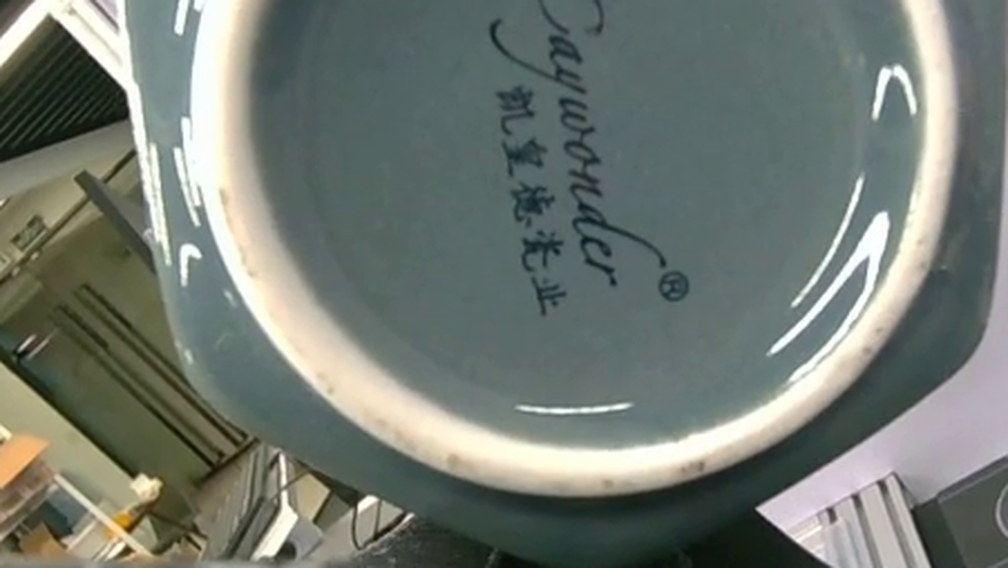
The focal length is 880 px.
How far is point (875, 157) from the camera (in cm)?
8.2
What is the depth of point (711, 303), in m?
0.084
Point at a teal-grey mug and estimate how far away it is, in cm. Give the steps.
Position in the image: (571, 108)
Opposite edges: (144, 176), (1000, 176)
Apparent size = 1000 - 144 = 856 px
True size ≈ 7.9 cm
Depth = focal length · true size / apparent size = 880 · 7.9 / 856 = 8.1 cm
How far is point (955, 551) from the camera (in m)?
0.757
